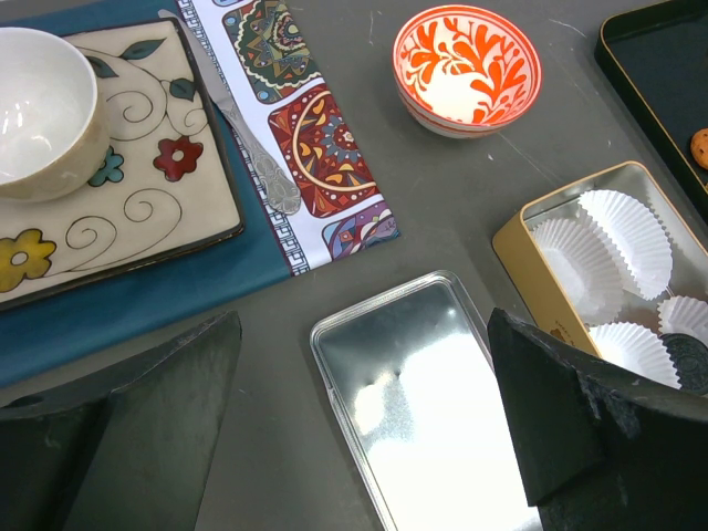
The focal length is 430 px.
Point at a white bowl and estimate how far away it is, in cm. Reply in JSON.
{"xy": [52, 115], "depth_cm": 31.6}
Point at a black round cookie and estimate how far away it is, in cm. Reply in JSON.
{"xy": [687, 351], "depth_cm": 30.7}
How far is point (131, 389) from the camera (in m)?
0.083
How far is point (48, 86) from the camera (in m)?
0.307
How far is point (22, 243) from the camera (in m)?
0.299
